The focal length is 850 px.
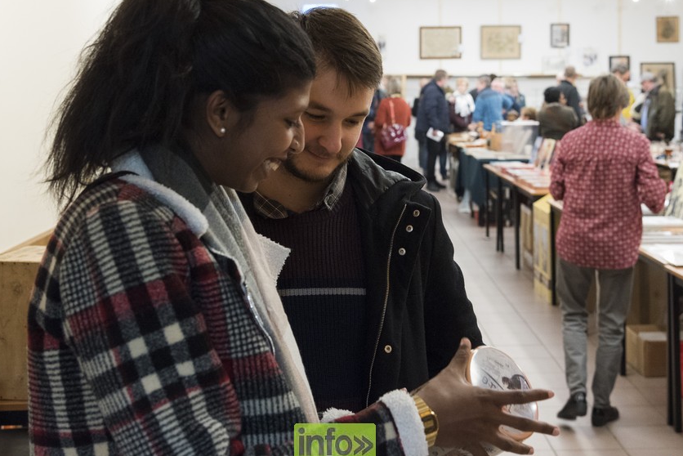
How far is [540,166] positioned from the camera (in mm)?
8747

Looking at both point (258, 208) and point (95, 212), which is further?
point (258, 208)

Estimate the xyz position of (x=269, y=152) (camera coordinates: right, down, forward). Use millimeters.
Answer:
(-86, -90, 1014)

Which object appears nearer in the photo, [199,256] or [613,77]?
[199,256]

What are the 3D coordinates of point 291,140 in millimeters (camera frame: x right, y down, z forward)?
(-61, -106, 1025)

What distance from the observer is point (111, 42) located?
0.97 meters

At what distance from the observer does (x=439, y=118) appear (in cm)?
1363

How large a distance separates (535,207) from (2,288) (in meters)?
4.97

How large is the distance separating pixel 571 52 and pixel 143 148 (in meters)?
18.0

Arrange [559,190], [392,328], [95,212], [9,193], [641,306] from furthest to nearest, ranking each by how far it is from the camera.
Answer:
[641,306], [559,190], [9,193], [392,328], [95,212]

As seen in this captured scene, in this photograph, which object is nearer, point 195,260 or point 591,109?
point 195,260

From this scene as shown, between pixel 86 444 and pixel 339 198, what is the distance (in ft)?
2.59

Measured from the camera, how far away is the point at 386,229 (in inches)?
60.2

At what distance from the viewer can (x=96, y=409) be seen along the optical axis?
907mm

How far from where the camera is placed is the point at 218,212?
102 centimetres

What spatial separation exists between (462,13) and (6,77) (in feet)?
49.3

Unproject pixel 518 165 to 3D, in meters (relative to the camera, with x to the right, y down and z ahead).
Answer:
(1.89, -0.67, 9.12)

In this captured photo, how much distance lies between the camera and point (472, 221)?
35.6ft

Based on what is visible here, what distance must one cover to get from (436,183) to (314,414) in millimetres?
12556

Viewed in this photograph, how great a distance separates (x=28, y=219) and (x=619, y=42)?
52.9 feet

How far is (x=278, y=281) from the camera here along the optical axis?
4.99ft

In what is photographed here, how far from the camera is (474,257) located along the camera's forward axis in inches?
338

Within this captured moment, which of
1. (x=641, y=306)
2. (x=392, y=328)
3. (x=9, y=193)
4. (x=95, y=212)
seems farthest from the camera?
(x=641, y=306)
